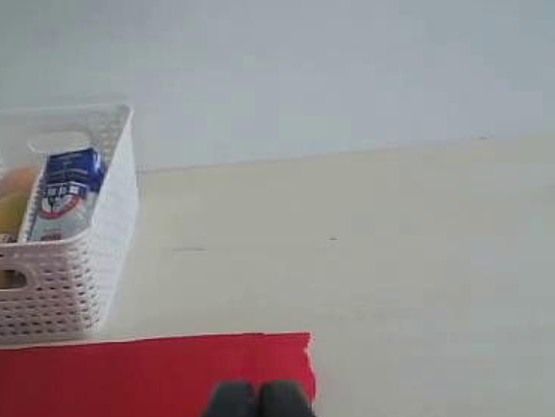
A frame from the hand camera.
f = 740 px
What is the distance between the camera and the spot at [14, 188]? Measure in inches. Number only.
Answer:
25.2
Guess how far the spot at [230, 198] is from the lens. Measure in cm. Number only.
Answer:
66.3
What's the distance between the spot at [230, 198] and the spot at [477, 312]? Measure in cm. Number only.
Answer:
24.7
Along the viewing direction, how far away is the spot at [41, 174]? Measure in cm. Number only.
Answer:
55.8
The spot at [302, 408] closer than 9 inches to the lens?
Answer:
Yes.
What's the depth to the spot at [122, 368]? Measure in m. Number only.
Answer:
0.474
